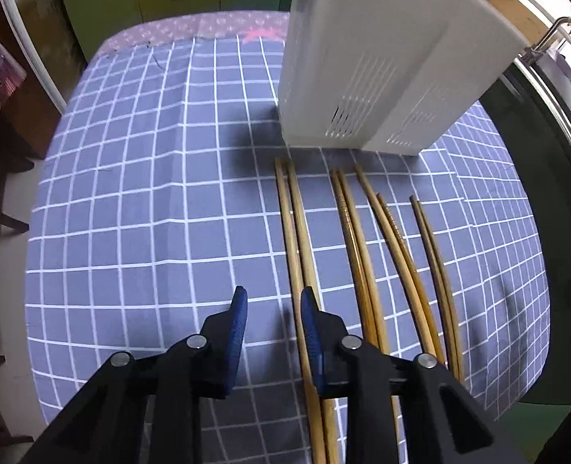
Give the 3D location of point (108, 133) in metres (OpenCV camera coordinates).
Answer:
(-0.157, -0.089, 0.172)

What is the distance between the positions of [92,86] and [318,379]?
33.5 centimetres

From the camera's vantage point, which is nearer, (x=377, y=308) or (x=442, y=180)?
(x=377, y=308)

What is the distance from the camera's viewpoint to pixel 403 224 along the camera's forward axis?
0.19m

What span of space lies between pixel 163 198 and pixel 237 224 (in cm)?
5.7

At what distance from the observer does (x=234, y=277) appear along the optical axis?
0.15 metres

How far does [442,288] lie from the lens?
0.572 ft

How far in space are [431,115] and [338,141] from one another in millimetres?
78

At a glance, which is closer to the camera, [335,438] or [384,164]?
[335,438]

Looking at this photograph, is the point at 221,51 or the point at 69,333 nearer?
the point at 69,333

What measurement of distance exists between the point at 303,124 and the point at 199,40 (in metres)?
0.20

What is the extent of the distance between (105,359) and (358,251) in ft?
0.63

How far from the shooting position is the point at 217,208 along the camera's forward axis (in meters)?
0.17

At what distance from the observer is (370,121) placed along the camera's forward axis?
162mm

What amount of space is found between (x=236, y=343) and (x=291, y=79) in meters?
0.15

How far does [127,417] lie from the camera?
0.05 meters

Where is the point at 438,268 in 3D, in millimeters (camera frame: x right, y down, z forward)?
(129, 30, 182)

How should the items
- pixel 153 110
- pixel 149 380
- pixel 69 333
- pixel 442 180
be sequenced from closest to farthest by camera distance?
pixel 149 380, pixel 69 333, pixel 153 110, pixel 442 180

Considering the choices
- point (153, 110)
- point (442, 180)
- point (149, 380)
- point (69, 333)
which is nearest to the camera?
point (149, 380)

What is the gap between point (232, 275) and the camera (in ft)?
0.51

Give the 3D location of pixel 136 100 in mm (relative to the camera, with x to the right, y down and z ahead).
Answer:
(-142, -128, 187)

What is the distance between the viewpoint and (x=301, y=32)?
104 millimetres

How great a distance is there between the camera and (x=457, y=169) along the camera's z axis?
0.736 feet
